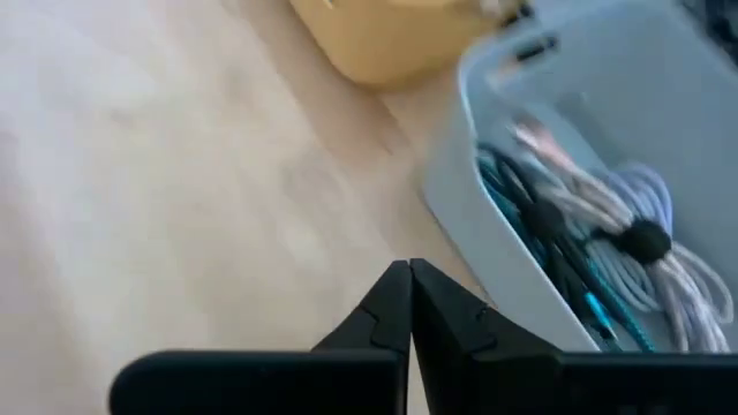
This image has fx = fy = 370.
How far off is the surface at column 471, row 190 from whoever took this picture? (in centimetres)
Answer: That's 15.7 centimetres.
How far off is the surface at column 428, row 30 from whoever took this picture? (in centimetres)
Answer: That's 20.3 centimetres.
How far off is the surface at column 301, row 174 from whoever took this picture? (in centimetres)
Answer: That's 19.7 centimetres.
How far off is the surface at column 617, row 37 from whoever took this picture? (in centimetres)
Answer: That's 19.0 centimetres.
